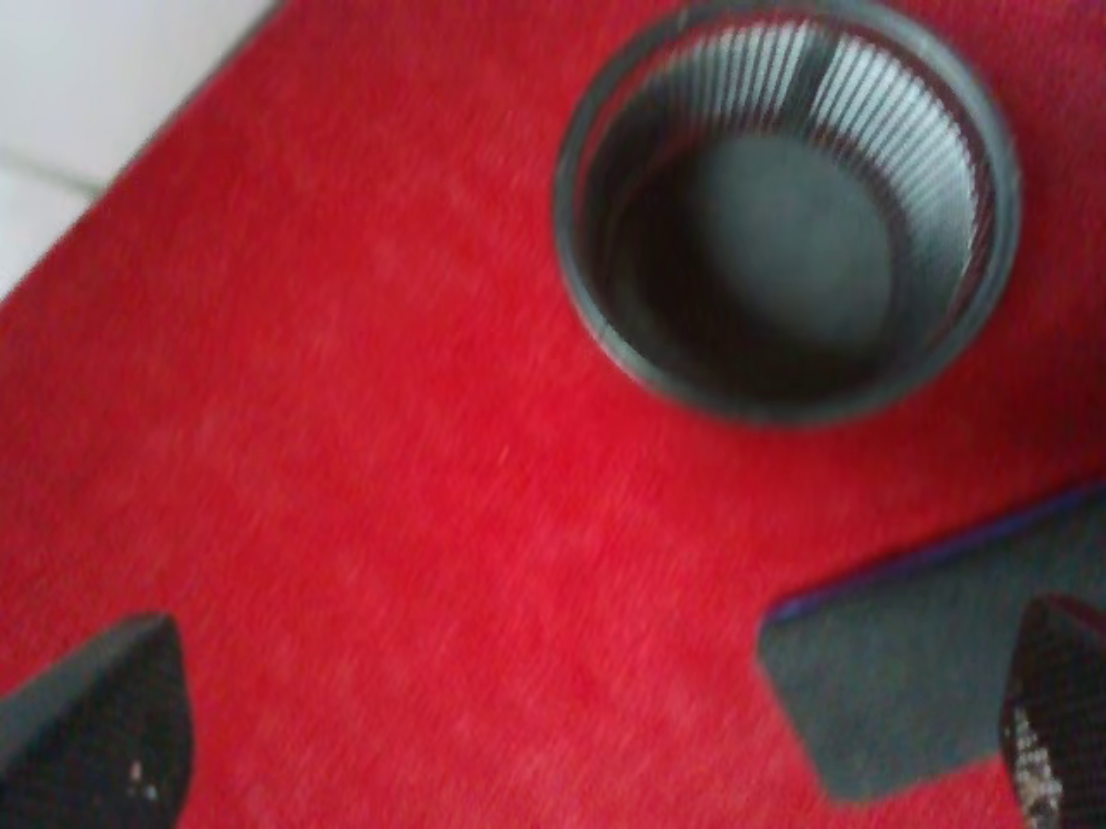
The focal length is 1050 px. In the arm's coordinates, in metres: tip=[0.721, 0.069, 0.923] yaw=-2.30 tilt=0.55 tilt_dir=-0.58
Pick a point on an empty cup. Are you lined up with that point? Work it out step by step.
Empty cup: pixel (787, 208)
Going straight down, the gripper lands at: (629, 611)
Gap right in the picture ≈ 0.044 m
Gap up in the picture ≈ 0.105 m
Picture right, in the arm's axes = (cos(yaw), sin(yaw)) = (cos(-2.30), sin(-2.30)) = (-0.666, -0.746)
Picture up, in the arm's axes = (-sin(yaw), cos(yaw)) = (0.746, -0.666)
Move = gap right × picture right + gap up × picture up = 0.044 × (-0.666, -0.746) + 0.105 × (0.746, -0.666) = (0.049, -0.103) m
Goal = tip + move = (0.721, 0.069) + (0.049, -0.103) = (0.770, -0.034) m
Length of the move = √(0.049² + (-0.103)²) = 0.114 m
Lined up (within 0.02 m)? 0.114 ≥ 0.02, so no
